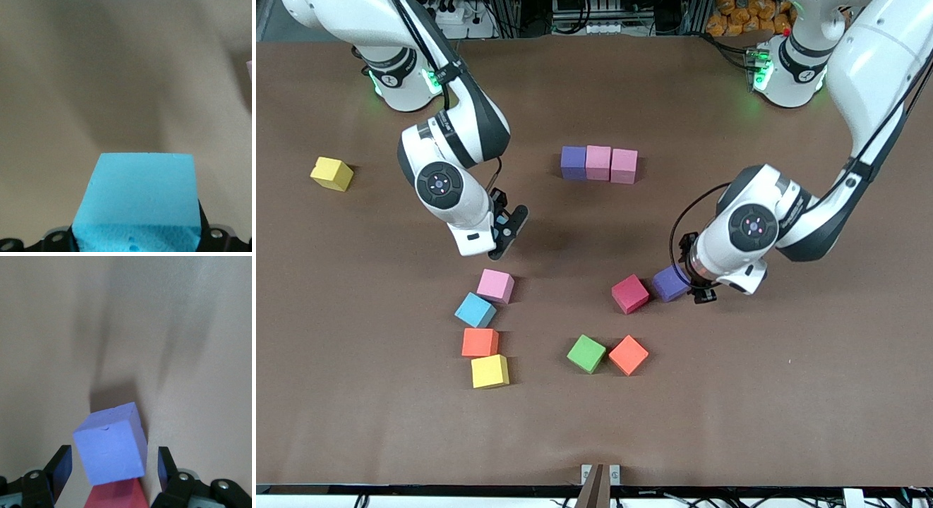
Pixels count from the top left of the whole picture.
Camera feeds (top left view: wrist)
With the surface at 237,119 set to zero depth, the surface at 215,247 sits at -0.113 meters.
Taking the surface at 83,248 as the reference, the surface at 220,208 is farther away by 0.123 meters.
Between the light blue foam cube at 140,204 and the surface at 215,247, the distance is 0.038 meters.
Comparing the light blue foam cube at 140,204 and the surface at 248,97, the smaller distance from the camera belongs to the light blue foam cube at 140,204.
